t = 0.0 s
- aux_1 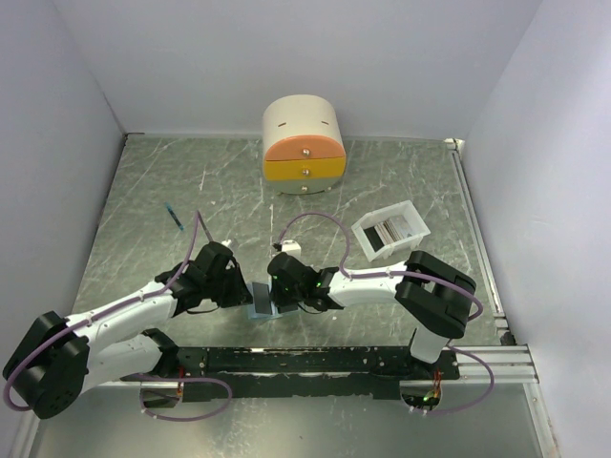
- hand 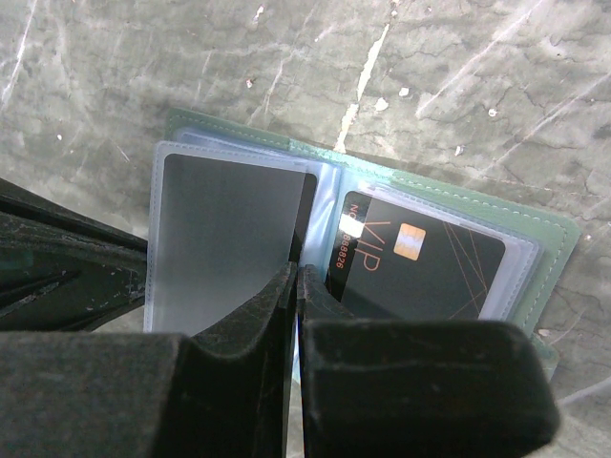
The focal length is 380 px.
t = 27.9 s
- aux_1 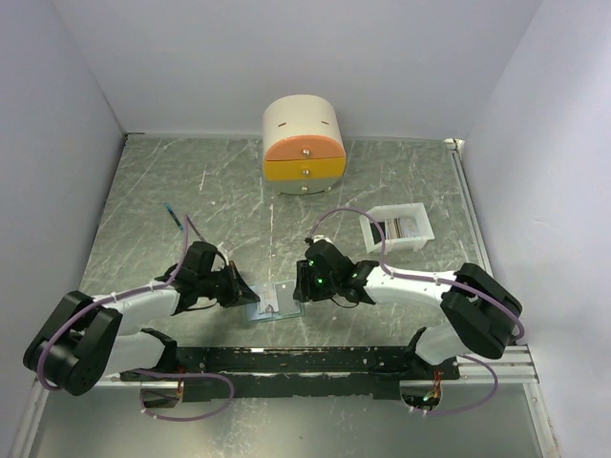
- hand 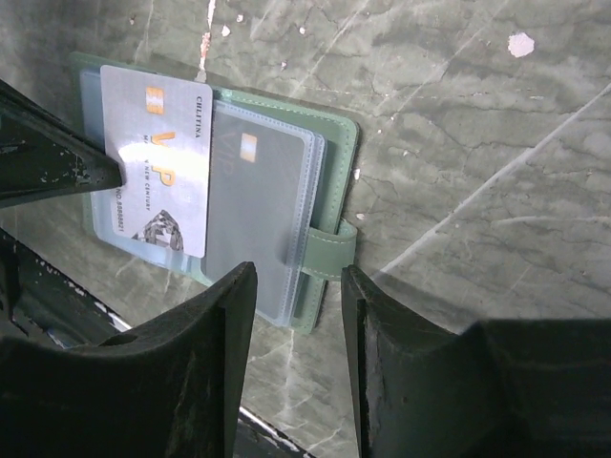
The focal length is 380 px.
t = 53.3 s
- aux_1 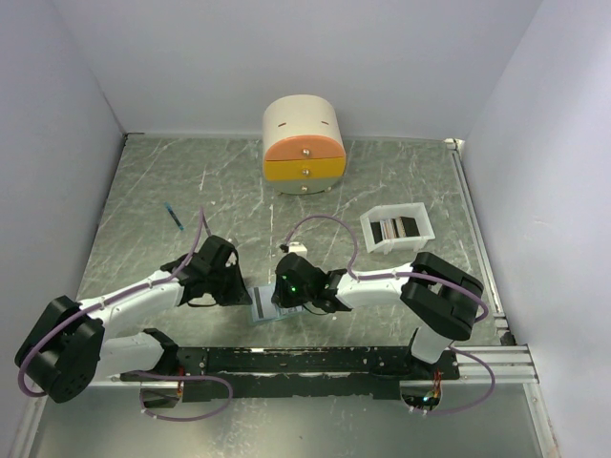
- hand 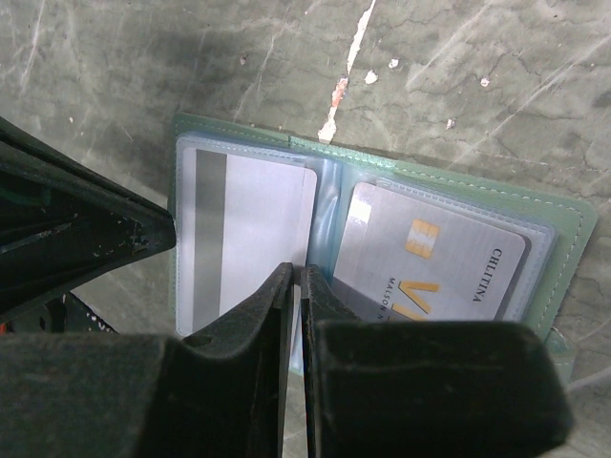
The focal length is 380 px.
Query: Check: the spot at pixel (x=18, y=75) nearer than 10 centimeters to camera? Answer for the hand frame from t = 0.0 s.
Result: nope
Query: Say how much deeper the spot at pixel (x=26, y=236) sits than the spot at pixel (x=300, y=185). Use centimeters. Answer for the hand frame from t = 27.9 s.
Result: About 12.8 centimeters.
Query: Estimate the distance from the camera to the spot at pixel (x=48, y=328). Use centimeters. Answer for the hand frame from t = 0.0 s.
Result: It's roughly 12.3 centimeters from the lens.
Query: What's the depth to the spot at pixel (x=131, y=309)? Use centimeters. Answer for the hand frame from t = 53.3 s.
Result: The camera is 22.4 centimeters from the spot at pixel (x=131, y=309).
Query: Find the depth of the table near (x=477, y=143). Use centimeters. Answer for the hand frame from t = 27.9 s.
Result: About 12.9 centimeters from the camera.
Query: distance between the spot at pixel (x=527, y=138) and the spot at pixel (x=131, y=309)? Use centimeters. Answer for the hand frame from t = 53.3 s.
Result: I'd say 22.0 centimeters.
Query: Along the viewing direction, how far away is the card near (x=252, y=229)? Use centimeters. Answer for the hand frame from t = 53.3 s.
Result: About 15.0 centimeters from the camera.
